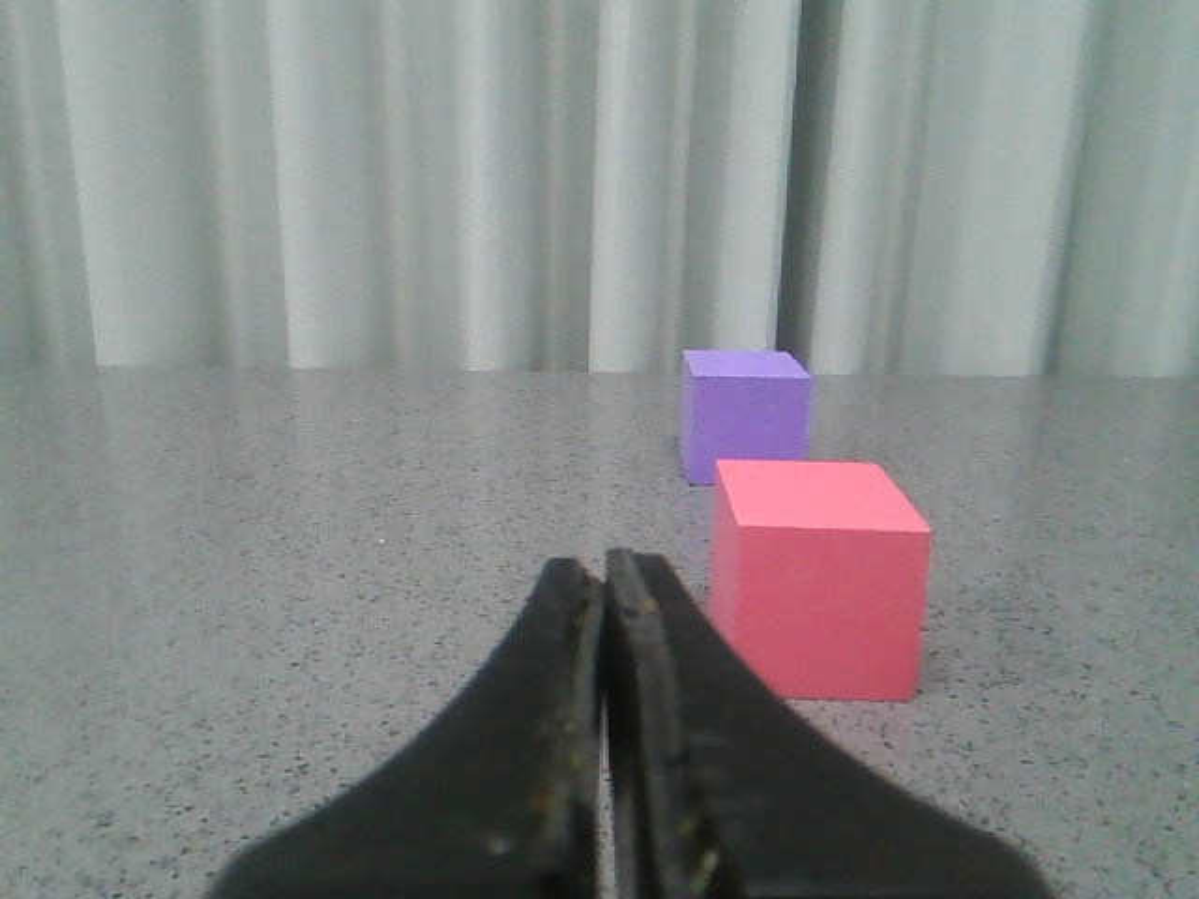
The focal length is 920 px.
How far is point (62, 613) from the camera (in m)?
0.35
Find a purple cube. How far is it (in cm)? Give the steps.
Position in the image: (746, 397)
Edges: (682, 417), (808, 417)
Size in the image = 808 − 682 = 126 px
Physical size ≈ 6.4 cm
Distance from the camera = focal length × physical size / size in the image = 920 × 6.4 / 126 = 46.7 cm
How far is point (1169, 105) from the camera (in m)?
0.68
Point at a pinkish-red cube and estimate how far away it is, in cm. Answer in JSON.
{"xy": [821, 544], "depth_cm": 28.9}
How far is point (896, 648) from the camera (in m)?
0.30
